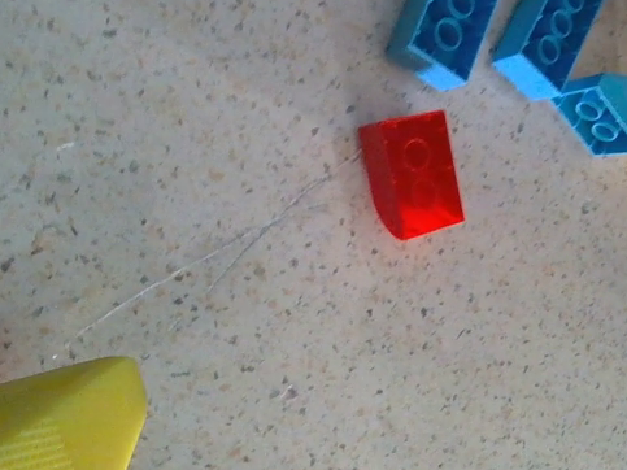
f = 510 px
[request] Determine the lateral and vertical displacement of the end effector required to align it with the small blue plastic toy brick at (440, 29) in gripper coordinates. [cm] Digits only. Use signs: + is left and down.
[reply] [-2.0, -4.1]
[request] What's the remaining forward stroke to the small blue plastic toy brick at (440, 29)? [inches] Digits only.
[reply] 6.1
